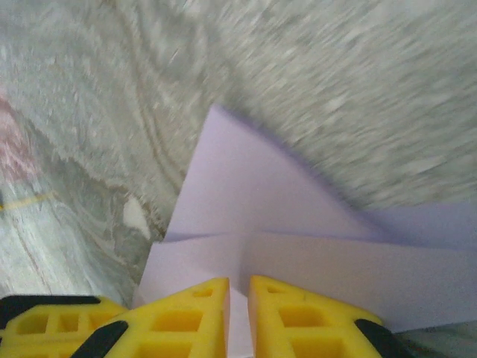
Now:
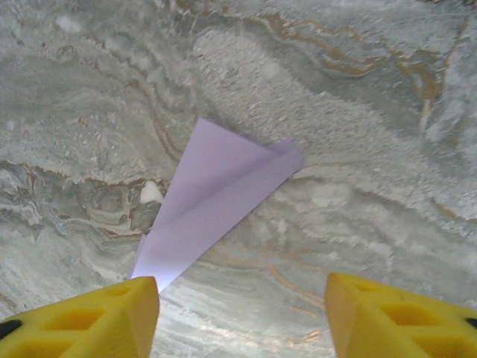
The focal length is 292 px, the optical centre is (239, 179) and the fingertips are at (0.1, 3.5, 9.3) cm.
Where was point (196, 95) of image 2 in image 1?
[206, 46]
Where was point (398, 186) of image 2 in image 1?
out of view
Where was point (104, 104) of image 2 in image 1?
[77, 38]
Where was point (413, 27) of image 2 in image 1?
out of view
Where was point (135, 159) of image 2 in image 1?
[115, 152]
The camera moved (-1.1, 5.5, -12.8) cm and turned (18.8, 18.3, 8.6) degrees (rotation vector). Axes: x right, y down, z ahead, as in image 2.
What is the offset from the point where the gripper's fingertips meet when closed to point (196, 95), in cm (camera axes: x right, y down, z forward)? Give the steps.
Same point in image 1: (206, 46)
Lens distortion: small
Corrected for the turn = (206, 46) rotated by (-18.8, -18.3, -8.6) degrees = (98, 156)
Disparity in x = 98 - 196 = -98 px
Pixels from centre = 98 - 239 = -141 px
Depth = (focal length × move right - pixels from centre × move ahead) / disparity = (292 × (-1.1) - (-141) × (-12.8)) / (-98) = (-321.2 - 1804.8) / (-98) = -2126 / (-98) = 21.7 cm
Right of the camera = (x - centre x) × depth / focal length = (196 - 239) × 21.7 / 292 = -3.2 cm
Down from the camera = (y - centre y) × depth / focal length = (95 - 179) × 21.7 / 292 = -6.2 cm
Offset = (right, down, depth) - fingertips = (-3.2, -6.2, 21.7) - (0.1, 3.5, 9.3) = (-3.3, -9.7, 12.4) cm
Between the fingers? no
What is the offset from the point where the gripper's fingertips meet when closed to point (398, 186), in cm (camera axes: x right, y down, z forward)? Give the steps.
Same point in image 1: out of view, so can't triangulate
Estimated depth ≈ 17.0 cm
Right of the camera = (x - centre x) × depth / focal length = (398 - 239) × 17.0 / 292 = 9.3 cm
Down from the camera = (y - centre y) × depth / focal length = (186 - 179) × 17.0 / 292 = 0.4 cm
Offset = (right, down, depth) - fingertips = (9.3, 0.4, 17.0) - (0.1, 3.5, 9.3) = (9.2, -3.1, 7.7) cm
Between the fingers? no
